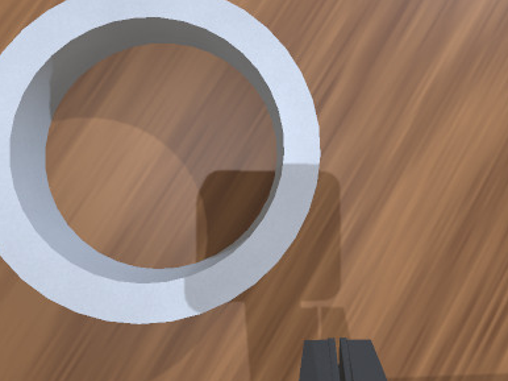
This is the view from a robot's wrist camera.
The forward distance from the fingertips along the tool axis to the roll of tape at (29, 115) is 0.048m.
The axial distance from the jaws to the spot at (238, 181) is 0.060m.
For the fingers to point right at the spot at (17, 29), the wrist-cam view says move up.
I need to move sideways to line up with the roll of tape at (29, 115), and the move is 0.088m to the left.
